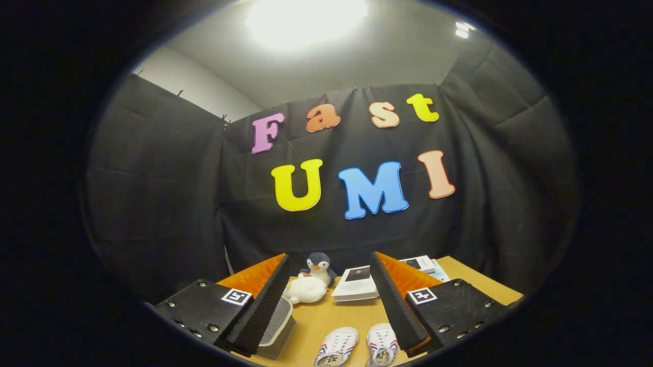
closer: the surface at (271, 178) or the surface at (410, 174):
surface at (410, 174)
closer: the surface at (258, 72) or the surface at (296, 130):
surface at (296, 130)
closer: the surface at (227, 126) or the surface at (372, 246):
surface at (372, 246)
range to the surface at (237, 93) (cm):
208.2
